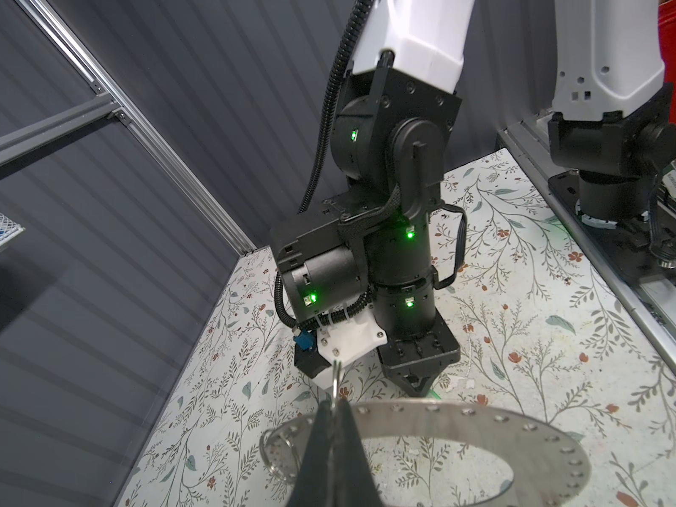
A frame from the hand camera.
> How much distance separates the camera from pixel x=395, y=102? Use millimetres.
About 165 millimetres.
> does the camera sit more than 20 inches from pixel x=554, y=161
no
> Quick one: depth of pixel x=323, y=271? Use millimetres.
That's 195 millimetres.
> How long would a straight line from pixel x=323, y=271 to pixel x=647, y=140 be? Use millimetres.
approx 317 millimetres
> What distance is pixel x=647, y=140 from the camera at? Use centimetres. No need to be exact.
Depth: 26 centimetres.
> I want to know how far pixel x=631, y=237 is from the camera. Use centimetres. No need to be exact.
Depth: 32 centimetres.
